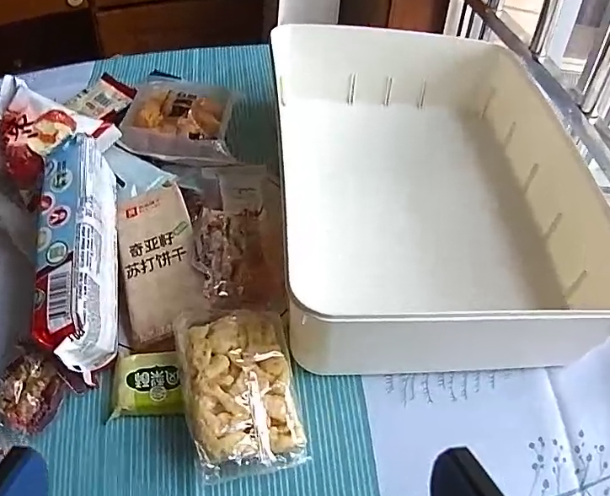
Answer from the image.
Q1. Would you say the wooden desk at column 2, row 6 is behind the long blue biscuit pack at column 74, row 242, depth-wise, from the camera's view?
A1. Yes

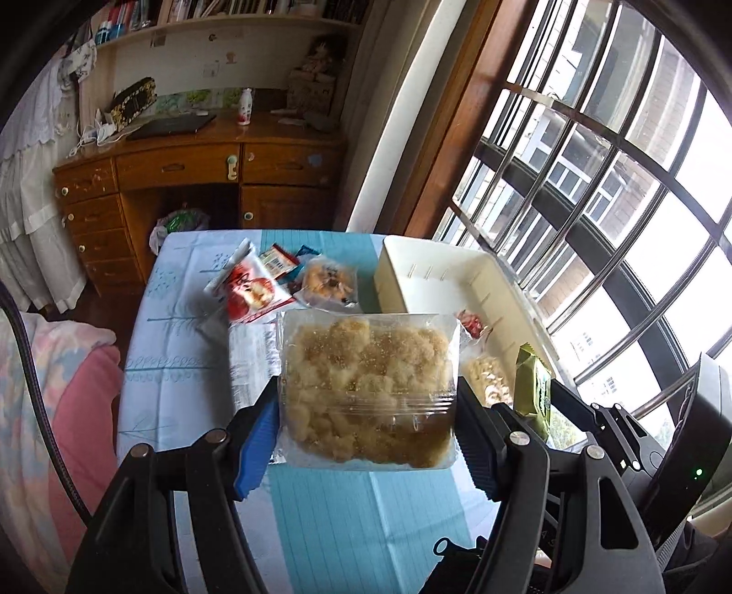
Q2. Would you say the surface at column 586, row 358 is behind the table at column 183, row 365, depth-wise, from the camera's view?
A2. Yes

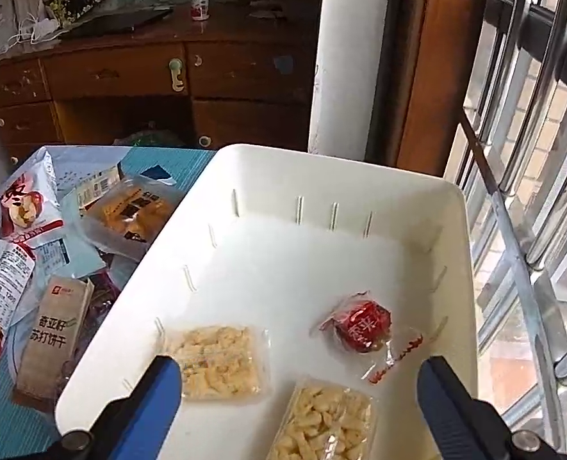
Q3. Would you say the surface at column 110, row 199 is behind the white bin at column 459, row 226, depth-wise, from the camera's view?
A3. Yes

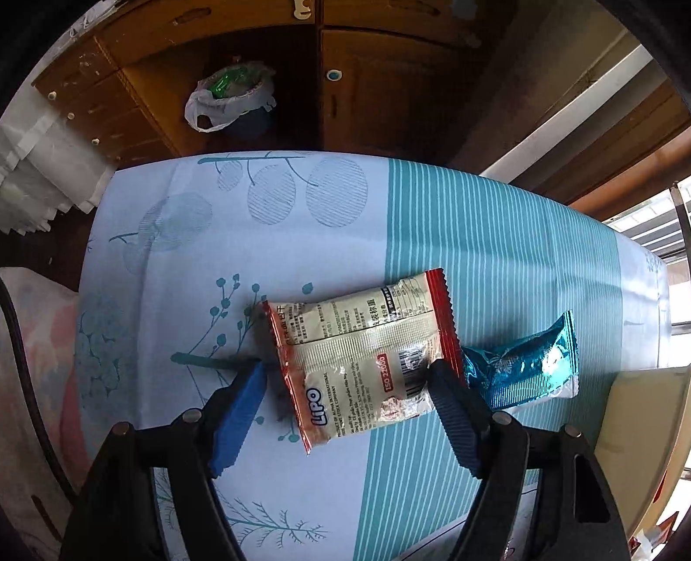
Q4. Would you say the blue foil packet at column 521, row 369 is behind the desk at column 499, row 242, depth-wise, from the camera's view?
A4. No

